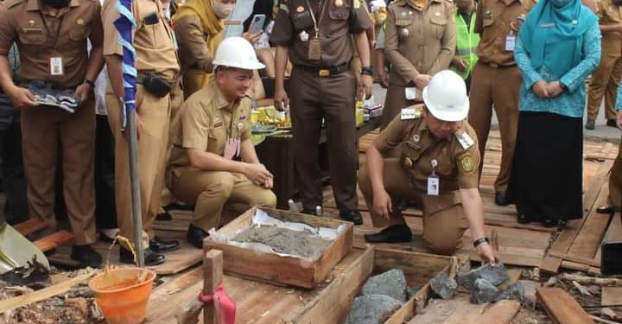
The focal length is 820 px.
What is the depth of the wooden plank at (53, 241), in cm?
464.5
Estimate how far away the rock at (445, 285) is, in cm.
415.2
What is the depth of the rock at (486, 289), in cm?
405.5
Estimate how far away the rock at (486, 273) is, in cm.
422.3
